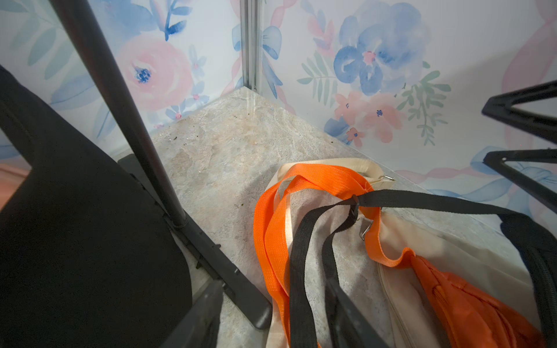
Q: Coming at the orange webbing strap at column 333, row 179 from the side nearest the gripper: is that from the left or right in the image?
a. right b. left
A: b
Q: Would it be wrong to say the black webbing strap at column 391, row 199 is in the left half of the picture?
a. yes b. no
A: a
